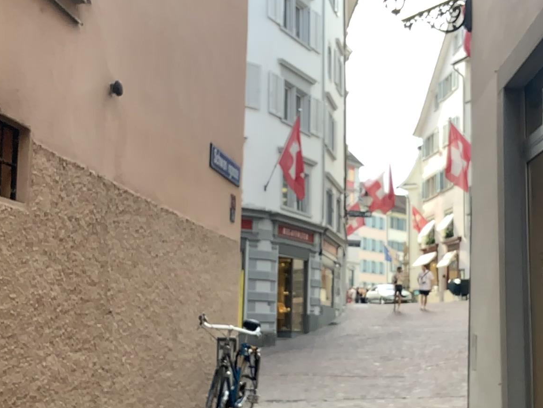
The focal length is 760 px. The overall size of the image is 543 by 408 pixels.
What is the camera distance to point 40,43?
3.90 metres

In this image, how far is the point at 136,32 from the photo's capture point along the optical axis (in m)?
5.06

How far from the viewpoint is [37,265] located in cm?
379

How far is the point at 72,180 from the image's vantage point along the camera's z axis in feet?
13.8

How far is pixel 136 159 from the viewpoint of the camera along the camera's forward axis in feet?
16.6

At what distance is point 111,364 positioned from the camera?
4.63 m
